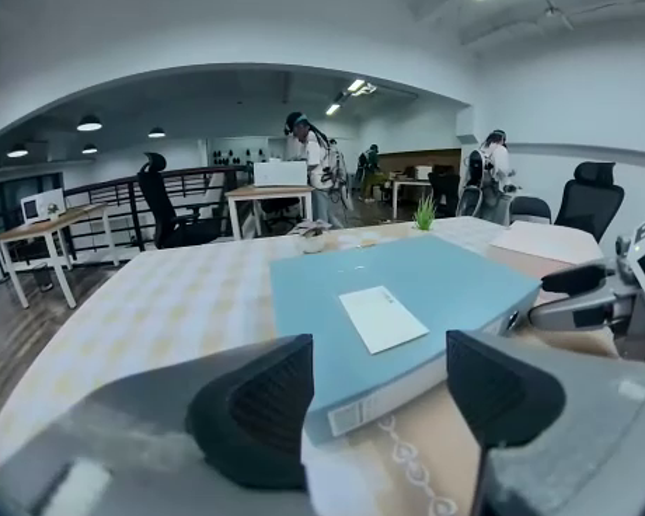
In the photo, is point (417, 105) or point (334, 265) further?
point (417, 105)

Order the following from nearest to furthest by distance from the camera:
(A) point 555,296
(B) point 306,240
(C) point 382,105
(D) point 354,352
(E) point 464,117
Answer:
1. (D) point 354,352
2. (A) point 555,296
3. (B) point 306,240
4. (E) point 464,117
5. (C) point 382,105

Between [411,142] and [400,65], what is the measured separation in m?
2.460

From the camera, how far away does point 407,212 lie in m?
4.043

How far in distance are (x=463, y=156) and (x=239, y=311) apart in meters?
3.912

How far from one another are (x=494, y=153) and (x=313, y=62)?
226.0 centimetres

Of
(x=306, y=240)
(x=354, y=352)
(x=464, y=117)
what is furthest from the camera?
(x=464, y=117)

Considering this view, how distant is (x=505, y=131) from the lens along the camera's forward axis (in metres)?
1.880

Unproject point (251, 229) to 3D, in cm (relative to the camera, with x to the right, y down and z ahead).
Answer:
(-101.0, -38.9, 302.9)

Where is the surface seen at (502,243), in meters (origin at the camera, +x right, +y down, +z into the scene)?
(0.350, -0.020, 0.319)

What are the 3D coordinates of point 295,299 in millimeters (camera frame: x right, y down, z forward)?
(-30, 45, 236)

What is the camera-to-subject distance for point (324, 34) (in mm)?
1659

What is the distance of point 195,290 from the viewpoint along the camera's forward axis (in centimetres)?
37.2

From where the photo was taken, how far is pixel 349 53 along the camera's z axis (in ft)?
5.869

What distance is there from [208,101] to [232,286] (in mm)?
6548

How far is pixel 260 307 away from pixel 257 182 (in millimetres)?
2149

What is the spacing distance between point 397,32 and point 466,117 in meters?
1.684

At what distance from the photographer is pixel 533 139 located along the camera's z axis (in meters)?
1.535

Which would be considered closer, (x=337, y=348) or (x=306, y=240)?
(x=337, y=348)

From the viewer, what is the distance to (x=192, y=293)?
363mm

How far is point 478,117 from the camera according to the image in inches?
86.98

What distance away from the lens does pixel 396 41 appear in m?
1.734

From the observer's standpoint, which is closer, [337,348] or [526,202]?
[337,348]
